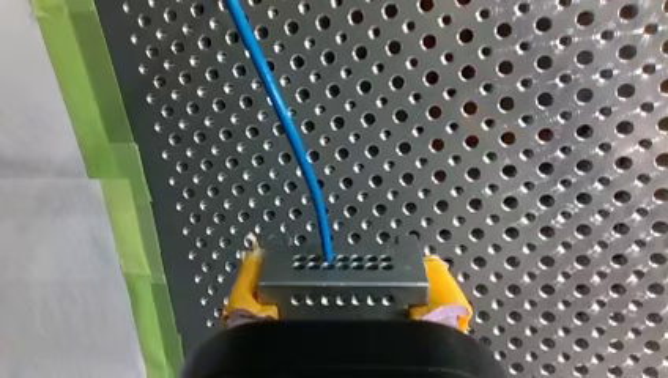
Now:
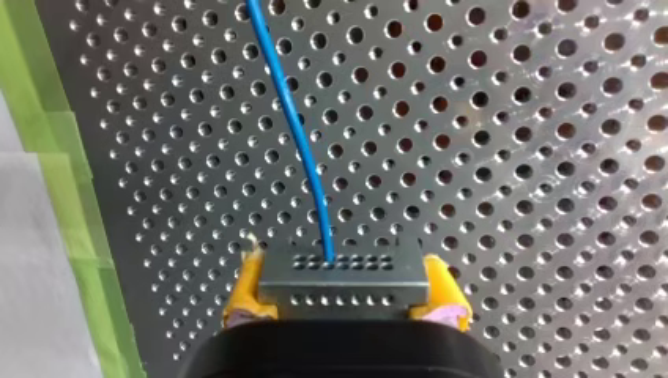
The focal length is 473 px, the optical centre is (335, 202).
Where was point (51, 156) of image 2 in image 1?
[113, 181]
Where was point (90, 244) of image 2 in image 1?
[145, 261]
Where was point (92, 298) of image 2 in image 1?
[143, 310]
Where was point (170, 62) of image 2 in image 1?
[228, 101]
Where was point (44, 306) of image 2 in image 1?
[96, 317]
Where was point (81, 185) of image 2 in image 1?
[139, 207]
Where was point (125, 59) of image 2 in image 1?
[187, 98]
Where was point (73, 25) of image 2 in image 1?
[141, 68]
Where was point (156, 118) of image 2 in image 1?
[212, 149]
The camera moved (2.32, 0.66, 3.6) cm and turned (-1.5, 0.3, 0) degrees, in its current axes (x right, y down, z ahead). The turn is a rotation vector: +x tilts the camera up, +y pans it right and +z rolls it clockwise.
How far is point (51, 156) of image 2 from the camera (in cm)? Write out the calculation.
In image 1: (113, 181)
Lens distortion: small
Corrected for the turn = (113, 181) rotated by (1.5, -0.3, 0) degrees = (110, 169)
Shift in x = 110 − 51 = 59 px
Pixels from centre = 110 − 335 = -225 px
Depth = (focal length × move right − pixels from centre × move ahead) ÷ shift = (473 × 2.32 − (-225) × 3.6) ÷ 59 = (1097.36 − (-810)) ÷ 59 = 1907.36 ÷ 59 = 32.3 cm
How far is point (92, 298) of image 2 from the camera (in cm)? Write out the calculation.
In image 1: (143, 310)
Lens distortion: small
Corrected for the turn = (143, 310) rotated by (1.5, -0.3, 0) degrees = (141, 297)
Shift in x = 141 − 92 = 49 px
Pixels from centre = 141 − 335 = -194 px
Depth = (focal length × move right − pixels from centre × move ahead) ÷ shift = (473 × 2.32 − (-194) × 3.6) ÷ 49 = (1097.36 − (-698.4)) ÷ 49 = 1795.76 ÷ 49 = 36.6 cm
